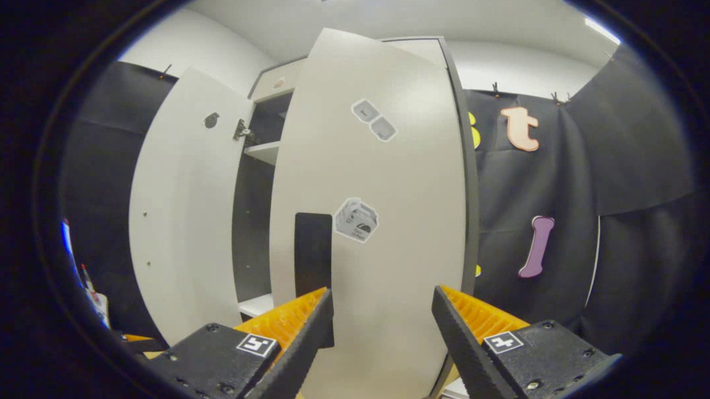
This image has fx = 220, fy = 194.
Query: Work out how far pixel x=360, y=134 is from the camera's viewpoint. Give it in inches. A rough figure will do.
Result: 11 inches
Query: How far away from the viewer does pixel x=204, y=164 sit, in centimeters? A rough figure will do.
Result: 37 centimeters
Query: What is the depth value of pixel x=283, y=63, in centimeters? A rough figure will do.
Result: 50 centimeters
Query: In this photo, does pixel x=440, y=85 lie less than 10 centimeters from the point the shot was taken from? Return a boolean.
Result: False
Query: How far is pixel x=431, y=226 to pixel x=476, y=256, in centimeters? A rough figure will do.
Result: 8 centimeters
